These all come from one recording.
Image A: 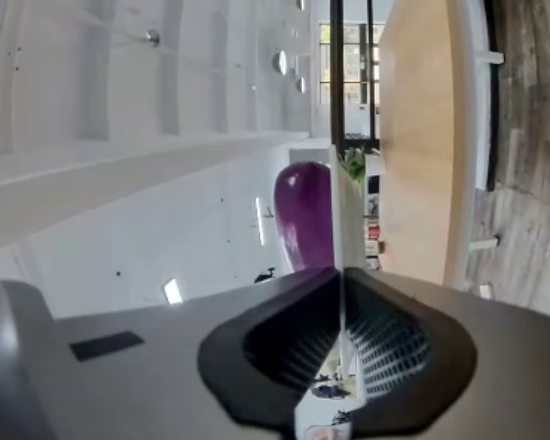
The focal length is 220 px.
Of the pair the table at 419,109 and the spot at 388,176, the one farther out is the spot at 388,176.
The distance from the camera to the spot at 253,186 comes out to 6.04 meters.
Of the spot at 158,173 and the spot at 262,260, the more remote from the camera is the spot at 262,260.
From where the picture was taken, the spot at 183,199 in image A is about 3.80 meters away.
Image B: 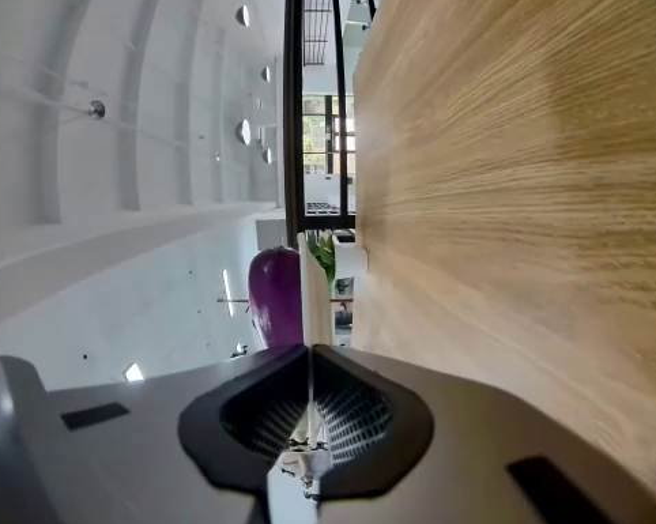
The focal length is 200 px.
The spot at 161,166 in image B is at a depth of 2.69 meters.
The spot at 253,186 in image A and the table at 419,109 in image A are 5.74 meters apart.
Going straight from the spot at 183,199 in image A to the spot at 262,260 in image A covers 3.81 meters.
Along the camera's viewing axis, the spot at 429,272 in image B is 0.27 meters out.
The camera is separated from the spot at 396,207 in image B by 0.36 meters.
